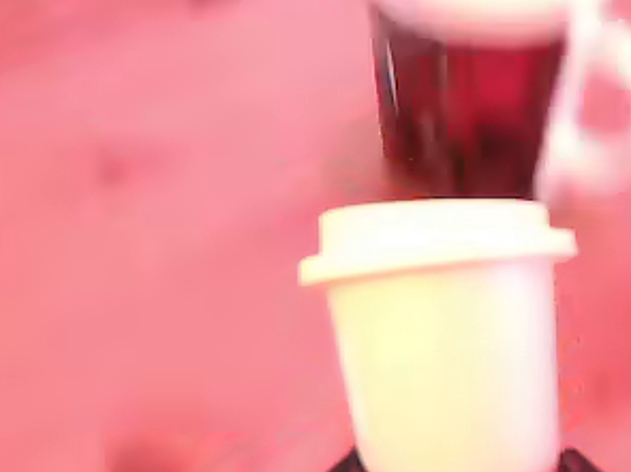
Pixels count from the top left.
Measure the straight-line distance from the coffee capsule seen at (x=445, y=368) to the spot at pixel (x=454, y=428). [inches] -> about 0.3 inches
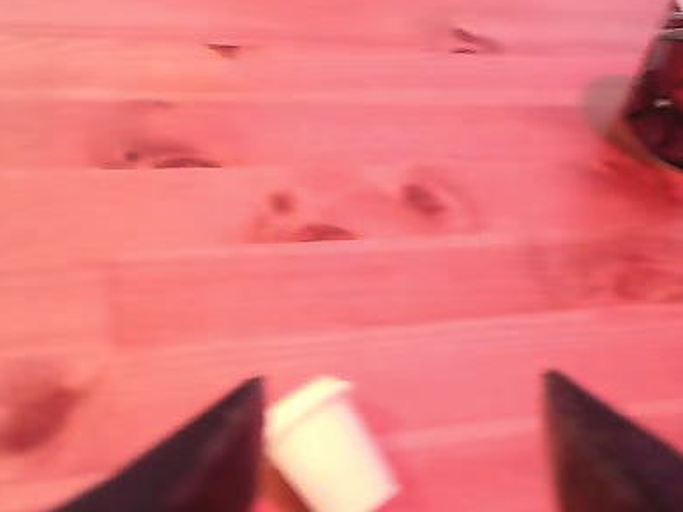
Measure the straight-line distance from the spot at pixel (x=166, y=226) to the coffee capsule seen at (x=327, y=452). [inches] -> about 4.9 inches
